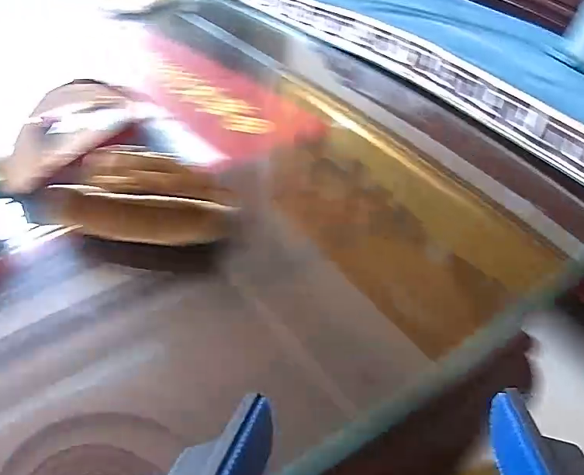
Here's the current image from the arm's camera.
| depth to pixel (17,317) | 20.6 cm |
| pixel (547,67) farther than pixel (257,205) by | 59.6 cm |
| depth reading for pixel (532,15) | 116.5 cm |
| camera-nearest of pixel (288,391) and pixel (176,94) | Pixel (288,391) |
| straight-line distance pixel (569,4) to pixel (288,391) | 135.5 cm |
